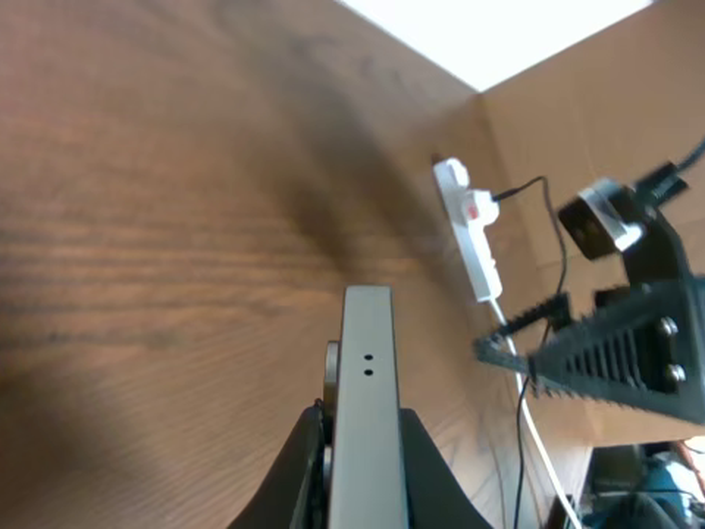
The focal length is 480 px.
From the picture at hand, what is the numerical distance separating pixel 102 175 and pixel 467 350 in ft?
1.526

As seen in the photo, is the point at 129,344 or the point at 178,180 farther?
the point at 178,180

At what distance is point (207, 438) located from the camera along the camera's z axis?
0.272m

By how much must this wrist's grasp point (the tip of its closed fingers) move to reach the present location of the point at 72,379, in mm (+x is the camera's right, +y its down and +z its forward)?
(-133, 19, 130)

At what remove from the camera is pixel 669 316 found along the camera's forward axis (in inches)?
8.27

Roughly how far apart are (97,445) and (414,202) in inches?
18.00

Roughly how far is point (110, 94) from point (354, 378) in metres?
0.274

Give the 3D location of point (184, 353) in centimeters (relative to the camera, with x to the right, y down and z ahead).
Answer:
(-9.5, 5.1, 27.6)

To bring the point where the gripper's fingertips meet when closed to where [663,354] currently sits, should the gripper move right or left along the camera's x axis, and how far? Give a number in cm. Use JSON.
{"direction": "right", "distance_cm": 14.0}

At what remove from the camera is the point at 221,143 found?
1.154 ft

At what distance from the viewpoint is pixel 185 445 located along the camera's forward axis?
0.260 m

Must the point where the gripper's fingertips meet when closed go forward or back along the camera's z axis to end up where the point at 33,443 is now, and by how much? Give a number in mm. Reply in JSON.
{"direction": "forward", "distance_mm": 111}

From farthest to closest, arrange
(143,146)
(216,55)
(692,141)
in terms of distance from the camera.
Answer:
1. (692,141)
2. (216,55)
3. (143,146)

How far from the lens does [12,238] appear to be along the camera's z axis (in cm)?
22.3

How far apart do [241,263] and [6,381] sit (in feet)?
0.503

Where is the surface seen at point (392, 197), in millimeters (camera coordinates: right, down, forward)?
(48, -78, 556)

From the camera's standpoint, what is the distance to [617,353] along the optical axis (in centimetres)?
21.9

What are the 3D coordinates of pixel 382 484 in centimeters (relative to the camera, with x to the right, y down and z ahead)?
(0.4, 3.2, 6.8)

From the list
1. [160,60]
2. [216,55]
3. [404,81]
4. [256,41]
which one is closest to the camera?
[160,60]

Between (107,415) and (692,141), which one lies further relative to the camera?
(692,141)

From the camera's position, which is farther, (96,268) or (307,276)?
(307,276)

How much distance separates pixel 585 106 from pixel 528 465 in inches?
28.71

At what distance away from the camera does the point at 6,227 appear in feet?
0.730

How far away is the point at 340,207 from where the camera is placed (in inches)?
17.98

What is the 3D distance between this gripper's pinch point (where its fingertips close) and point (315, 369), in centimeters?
27.1

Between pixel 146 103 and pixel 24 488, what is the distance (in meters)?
0.221

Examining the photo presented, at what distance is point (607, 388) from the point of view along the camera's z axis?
22.0 centimetres
